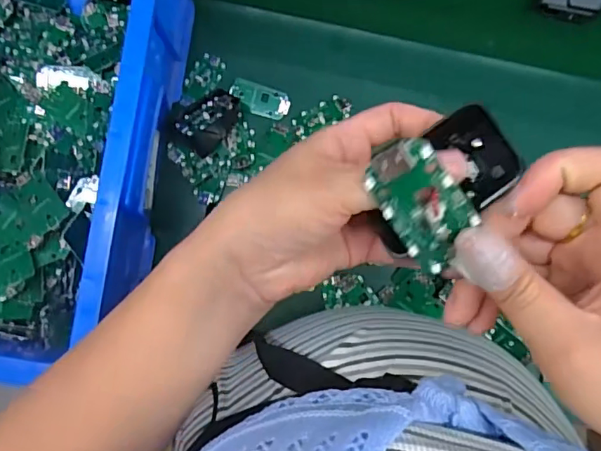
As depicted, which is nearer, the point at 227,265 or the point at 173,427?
the point at 227,265

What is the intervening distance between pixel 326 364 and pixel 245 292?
0.13 metres

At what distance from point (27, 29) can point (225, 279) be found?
47.4 cm

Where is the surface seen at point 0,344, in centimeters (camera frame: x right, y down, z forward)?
(-25.6, 10.2, 44.4)

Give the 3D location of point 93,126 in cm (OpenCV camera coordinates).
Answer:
(-19.8, -9.4, 49.5)

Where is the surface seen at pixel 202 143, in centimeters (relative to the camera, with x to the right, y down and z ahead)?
(-9.9, -8.3, 52.5)

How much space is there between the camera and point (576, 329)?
0.19m

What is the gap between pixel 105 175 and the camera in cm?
40.7

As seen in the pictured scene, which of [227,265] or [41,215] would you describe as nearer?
[227,265]

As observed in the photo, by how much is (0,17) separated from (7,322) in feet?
1.06

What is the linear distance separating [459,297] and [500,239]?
0.03 m

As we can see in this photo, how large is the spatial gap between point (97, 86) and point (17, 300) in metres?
0.21

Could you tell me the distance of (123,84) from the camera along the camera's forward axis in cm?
41.2

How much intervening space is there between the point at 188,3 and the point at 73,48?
0.415 feet

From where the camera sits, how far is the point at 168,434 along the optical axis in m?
0.26

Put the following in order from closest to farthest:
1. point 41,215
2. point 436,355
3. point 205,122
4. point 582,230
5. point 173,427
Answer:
point 582,230 → point 173,427 → point 436,355 → point 41,215 → point 205,122

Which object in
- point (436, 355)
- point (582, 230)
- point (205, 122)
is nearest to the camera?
point (582, 230)

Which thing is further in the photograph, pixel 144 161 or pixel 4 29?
pixel 4 29

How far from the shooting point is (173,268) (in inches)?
9.16

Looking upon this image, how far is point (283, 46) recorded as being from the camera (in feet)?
1.88

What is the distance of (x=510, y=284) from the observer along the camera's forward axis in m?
0.20

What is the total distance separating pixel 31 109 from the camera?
20.15 inches

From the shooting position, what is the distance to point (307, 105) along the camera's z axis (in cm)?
55.4
